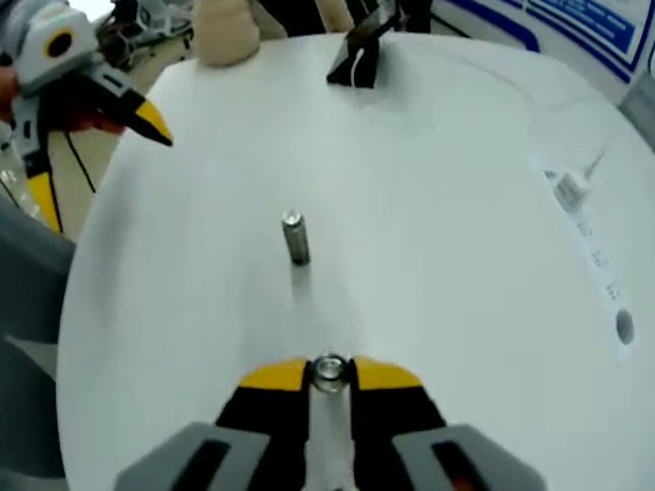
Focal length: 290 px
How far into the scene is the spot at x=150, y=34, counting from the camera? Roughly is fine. It's roughly 238 cm from the lens.
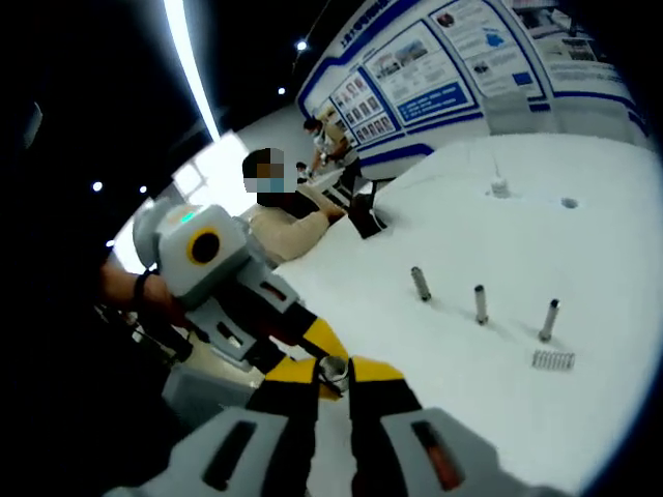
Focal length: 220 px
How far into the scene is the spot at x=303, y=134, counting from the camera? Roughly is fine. It's roughly 405 cm from the lens.
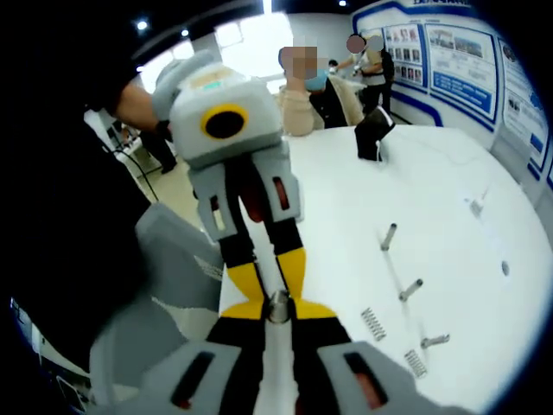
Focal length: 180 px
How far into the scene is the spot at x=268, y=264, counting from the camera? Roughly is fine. It's roughly 30 cm from the lens.
